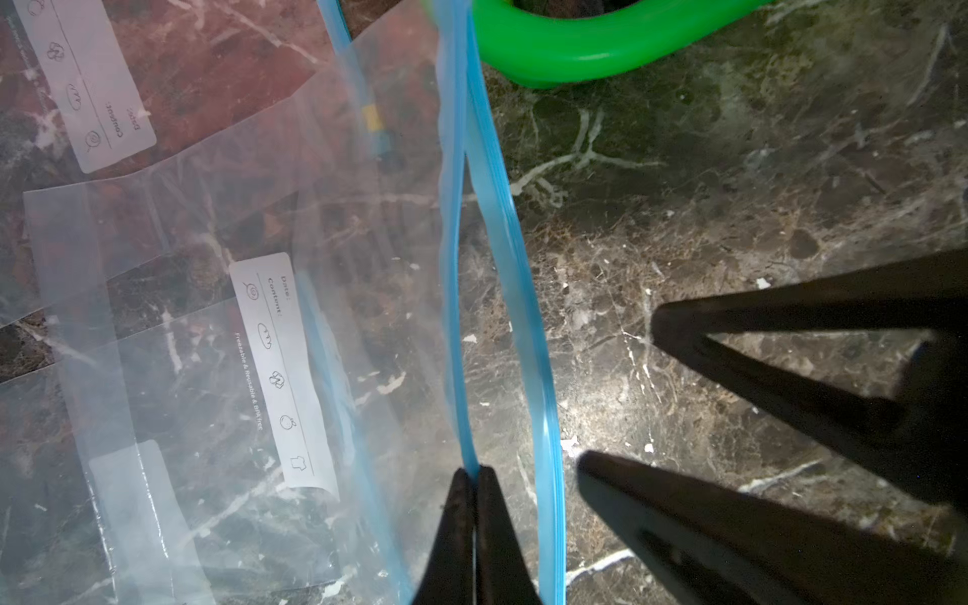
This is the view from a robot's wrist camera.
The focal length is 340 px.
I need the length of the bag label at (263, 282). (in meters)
Somewhere around 0.145 m.
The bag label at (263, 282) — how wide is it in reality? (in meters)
My estimate is 0.034 m.
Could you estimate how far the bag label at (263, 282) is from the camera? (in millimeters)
That's 216 mm.
